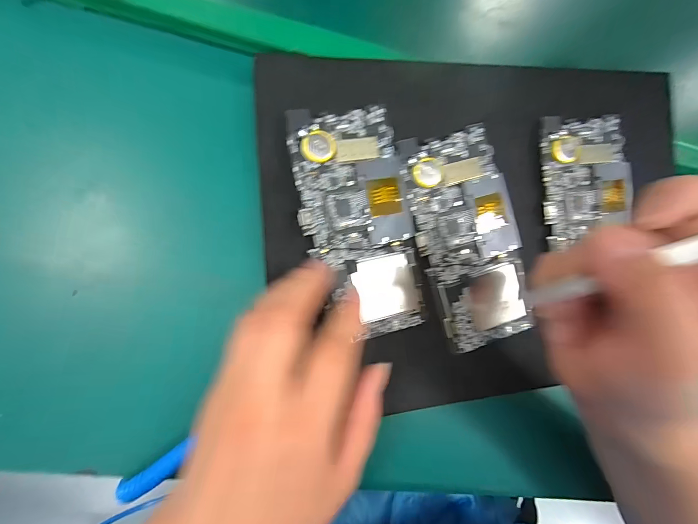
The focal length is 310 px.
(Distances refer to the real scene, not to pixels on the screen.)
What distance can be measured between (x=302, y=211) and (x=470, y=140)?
136mm

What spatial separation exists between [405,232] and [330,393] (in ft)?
0.394

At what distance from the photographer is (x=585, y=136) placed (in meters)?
0.246

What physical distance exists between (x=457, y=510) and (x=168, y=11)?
1.436 feet

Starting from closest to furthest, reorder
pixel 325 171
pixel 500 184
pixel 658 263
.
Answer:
pixel 658 263 → pixel 325 171 → pixel 500 184

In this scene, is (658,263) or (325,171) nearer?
(658,263)

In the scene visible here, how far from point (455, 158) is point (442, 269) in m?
0.082

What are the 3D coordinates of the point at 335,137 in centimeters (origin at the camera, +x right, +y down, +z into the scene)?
(-0.9, -8.3, 20.9)

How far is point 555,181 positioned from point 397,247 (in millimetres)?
139

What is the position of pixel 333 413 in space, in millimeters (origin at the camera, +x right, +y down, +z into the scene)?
(-7, 72, 148)

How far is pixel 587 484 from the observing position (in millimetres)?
230

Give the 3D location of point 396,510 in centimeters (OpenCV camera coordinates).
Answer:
(4.0, 20.9, 26.3)

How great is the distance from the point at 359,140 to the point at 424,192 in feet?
0.189

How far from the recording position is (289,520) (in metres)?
0.141

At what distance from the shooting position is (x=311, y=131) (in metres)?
0.206

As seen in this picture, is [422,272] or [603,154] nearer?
[422,272]

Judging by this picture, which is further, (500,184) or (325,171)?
(500,184)

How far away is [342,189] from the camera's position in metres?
0.211

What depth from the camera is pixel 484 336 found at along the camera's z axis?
0.229 m

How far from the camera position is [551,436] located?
24.1cm

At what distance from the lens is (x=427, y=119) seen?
39.2cm

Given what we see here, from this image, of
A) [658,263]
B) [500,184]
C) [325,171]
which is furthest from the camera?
[500,184]

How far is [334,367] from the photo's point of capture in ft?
0.501
